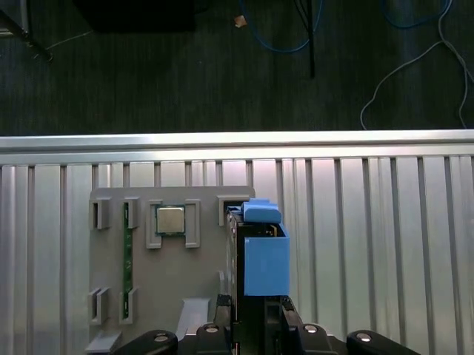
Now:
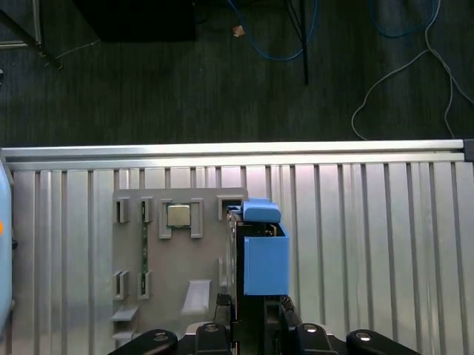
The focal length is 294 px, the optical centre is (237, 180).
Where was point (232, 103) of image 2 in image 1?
[234, 97]
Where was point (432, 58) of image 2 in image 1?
[446, 50]
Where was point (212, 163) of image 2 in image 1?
[212, 157]
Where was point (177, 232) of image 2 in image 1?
[168, 240]
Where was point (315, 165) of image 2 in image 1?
[335, 159]
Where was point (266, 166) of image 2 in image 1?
[276, 159]
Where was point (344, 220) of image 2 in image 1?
[370, 224]
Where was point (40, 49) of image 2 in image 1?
[27, 38]
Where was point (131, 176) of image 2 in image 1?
[113, 172]
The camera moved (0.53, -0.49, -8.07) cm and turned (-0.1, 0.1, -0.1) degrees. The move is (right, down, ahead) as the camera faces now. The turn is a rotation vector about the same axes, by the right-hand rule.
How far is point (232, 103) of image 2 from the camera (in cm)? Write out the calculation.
In image 1: (234, 97)
Lens distortion: small
Without the rotation = (234, 97) rotated by (0.1, -0.1, 0.1) degrees = (234, 96)
Shift in y = 96 - 103 = -7 px, too small to triangulate
Estimated depth ≈ 128.2 cm
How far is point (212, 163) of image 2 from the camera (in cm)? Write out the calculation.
In image 1: (212, 157)
Lens distortion: small
Without the rotation = (212, 157) rotated by (0.1, -0.1, 0.1) degrees = (212, 156)
Shift in y = 156 - 163 = -7 px, too small to triangulate
Estimated depth ≈ 46.1 cm
